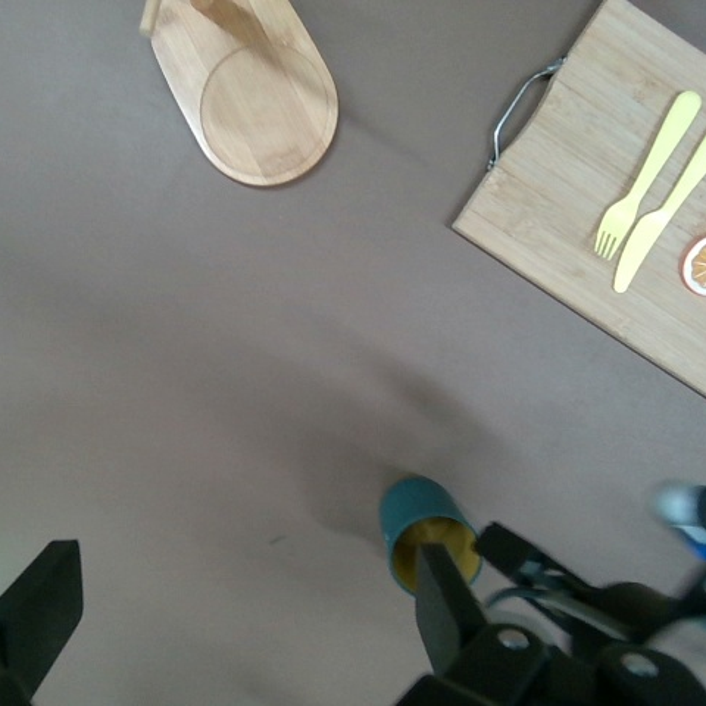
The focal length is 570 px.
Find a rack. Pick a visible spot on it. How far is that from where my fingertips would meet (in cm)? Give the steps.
Where the fingertips would meet: at (248, 574), depth ~ 16.4 cm
Rack: at (250, 94), depth ~ 52.9 cm
Ahead = object depth - fingertip depth = 52.9 - 16.4 = 36.5 cm
Right of the fingertips ~ -2.1 cm
Down from the fingertips ~ -30.8 cm
Distance = sqrt(ahead**2 + right**2 + down**2) = sqrt(36.5**2 + (-2.1)**2 + (-30.8)**2) = 47.8 cm
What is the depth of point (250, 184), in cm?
54.1
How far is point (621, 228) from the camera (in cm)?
51.7
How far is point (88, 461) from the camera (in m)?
0.595
